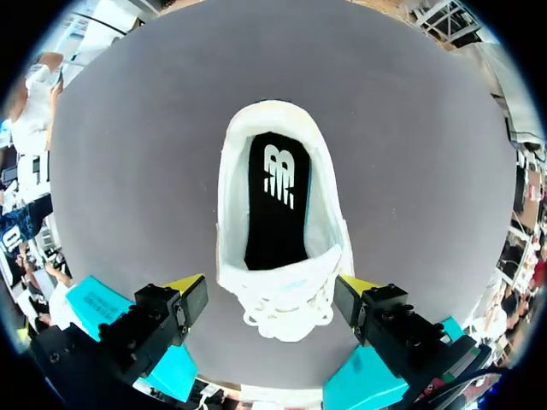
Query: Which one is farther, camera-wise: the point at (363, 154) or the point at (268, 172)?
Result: The point at (363, 154).
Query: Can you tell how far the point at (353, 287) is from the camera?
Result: 0.082 meters.
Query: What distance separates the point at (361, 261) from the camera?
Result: 0.225 meters.
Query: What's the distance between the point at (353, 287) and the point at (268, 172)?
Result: 0.121 meters.
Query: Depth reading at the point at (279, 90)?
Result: 0.179 meters.
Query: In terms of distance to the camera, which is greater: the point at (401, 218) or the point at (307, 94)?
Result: The point at (401, 218).
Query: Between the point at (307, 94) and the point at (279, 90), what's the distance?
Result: 0.032 meters.
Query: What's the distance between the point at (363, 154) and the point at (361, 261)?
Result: 0.145 meters.
